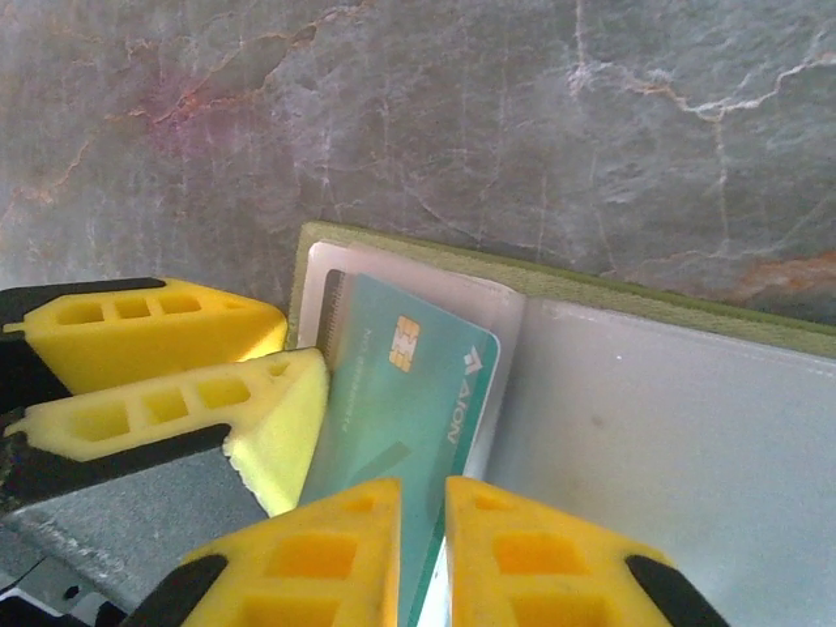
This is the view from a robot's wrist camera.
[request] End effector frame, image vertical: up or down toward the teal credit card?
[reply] up
